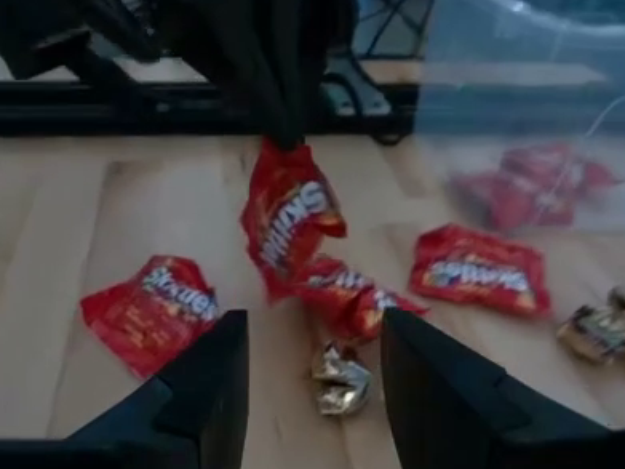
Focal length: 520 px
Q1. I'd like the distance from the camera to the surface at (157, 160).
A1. 416 millimeters.

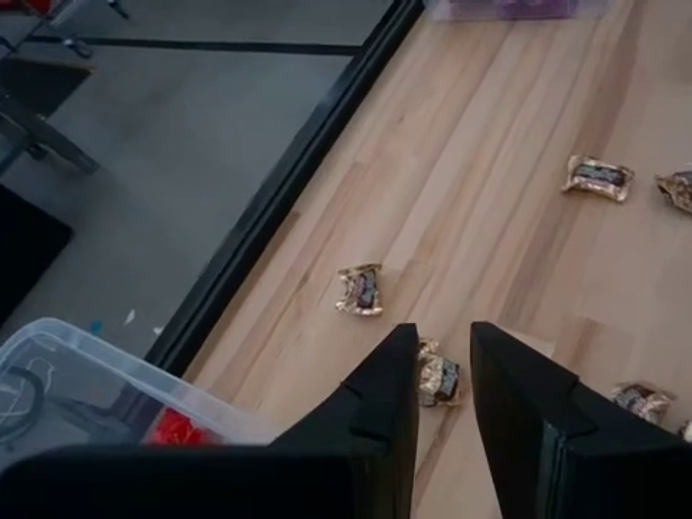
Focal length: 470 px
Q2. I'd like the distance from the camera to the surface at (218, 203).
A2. 2027 millimeters.

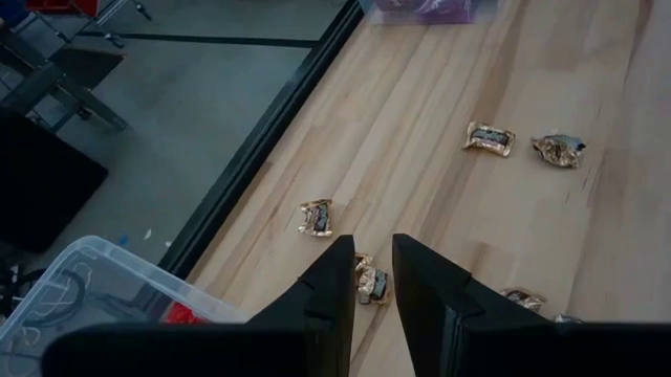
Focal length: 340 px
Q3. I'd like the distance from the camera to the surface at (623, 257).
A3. 282 millimeters.

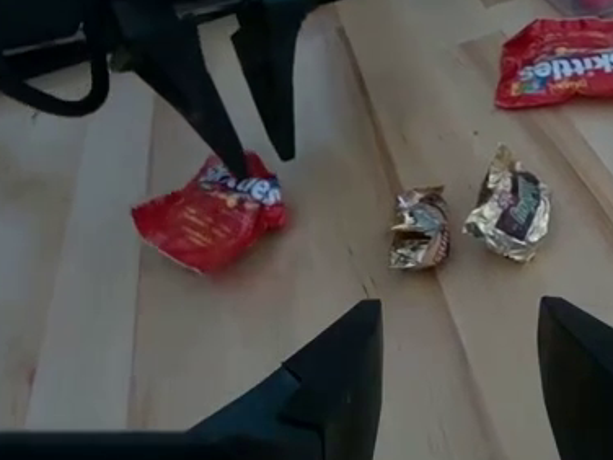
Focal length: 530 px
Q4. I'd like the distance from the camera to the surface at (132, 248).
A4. 292 millimeters.

